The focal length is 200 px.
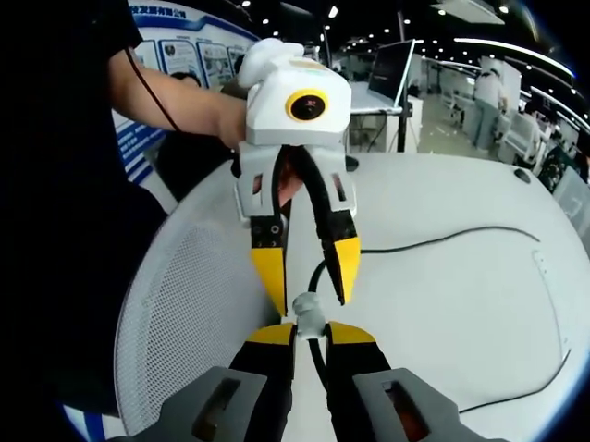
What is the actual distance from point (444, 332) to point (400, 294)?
0.09 metres

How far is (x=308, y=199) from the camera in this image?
0.43 m

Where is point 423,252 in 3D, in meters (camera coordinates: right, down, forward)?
(0.218, 0.053, 0.280)

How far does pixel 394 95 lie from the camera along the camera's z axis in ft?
1.43

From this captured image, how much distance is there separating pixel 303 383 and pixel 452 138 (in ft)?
12.71

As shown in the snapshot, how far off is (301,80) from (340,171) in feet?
0.26

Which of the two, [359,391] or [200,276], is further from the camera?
[200,276]

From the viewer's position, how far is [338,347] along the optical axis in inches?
2.92

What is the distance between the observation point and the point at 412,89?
339.8cm

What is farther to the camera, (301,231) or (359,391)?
(301,231)

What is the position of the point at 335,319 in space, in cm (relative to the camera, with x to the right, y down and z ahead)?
(5.3, 13.2, 23.6)

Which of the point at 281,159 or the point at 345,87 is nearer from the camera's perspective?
the point at 345,87

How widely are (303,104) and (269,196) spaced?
0.222 ft

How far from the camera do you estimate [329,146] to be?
0.514ft

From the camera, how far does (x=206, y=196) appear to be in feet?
0.87

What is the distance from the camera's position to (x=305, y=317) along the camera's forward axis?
0.368 feet

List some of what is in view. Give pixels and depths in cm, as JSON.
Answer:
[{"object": "gland", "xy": [310, 313], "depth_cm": 11.3}]

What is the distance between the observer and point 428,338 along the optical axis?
0.590ft
